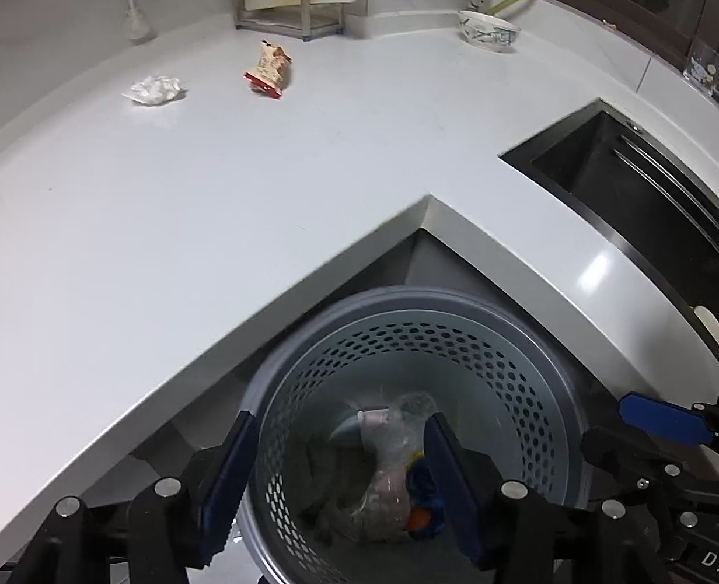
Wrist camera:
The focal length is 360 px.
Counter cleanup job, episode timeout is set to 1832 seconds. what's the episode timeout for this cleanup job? The episode timeout is 1832 seconds.
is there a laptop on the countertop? No, there's no laptop on the countertop.
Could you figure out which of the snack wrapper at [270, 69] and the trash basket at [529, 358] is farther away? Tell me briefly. It's the snack wrapper.
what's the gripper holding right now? nothing, it's empty
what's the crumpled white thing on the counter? a crumpled tissue
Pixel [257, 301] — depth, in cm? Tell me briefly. The camera is 18.9 cm from pixel [257, 301].
